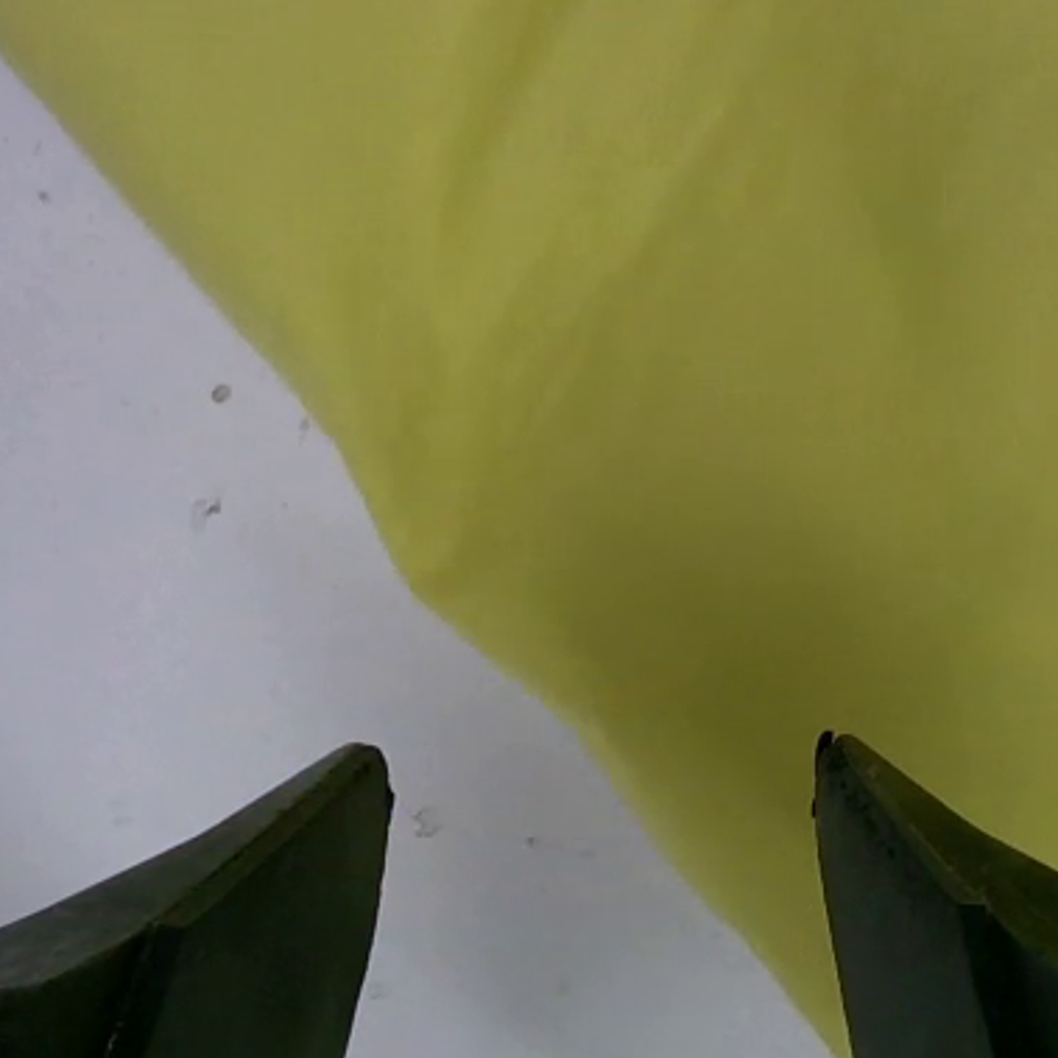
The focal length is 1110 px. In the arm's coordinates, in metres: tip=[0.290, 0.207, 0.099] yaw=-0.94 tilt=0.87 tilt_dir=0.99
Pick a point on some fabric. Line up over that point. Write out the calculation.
Fabric: at (997, 311)
Going straight down, the gripper lands at: (742, 698)
Offset right in the picture: about 0.046 m
Offset up in the picture: about 0.065 m
Picture right, in the arm's axes = (cos(yaw), sin(yaw)) = (cos(-0.94), sin(-0.94)) = (0.590, -0.808)
Picture up, in the arm's axes = (-sin(yaw), cos(yaw)) = (0.808, 0.590)
Move = offset right * picture right + offset up * picture up = 0.046 * (0.590, -0.808) + 0.065 * (0.808, 0.590) = (0.080, 0.001) m
Goal = tip + move = (0.290, 0.207) + (0.080, 0.001) = (0.370, 0.208) m
Distance to move = sqrt(0.080^2 + 0.001^2) = 0.080 m
Already lined up (within 0.02 m)? 0.080 >= 0.02, so no
